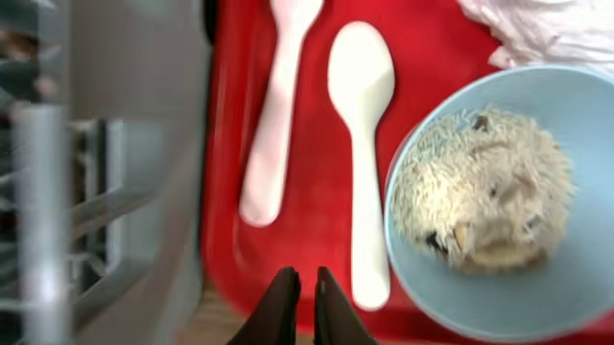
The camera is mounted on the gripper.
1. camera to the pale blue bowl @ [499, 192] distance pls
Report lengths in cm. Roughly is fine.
approx. 16 cm
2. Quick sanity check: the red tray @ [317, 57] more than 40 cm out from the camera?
nope
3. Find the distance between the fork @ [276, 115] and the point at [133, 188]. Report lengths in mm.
approx. 78 mm
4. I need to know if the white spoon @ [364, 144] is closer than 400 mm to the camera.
yep
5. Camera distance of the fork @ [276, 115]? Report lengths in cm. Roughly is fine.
approx. 16 cm
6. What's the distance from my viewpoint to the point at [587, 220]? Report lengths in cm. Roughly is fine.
approx. 15 cm
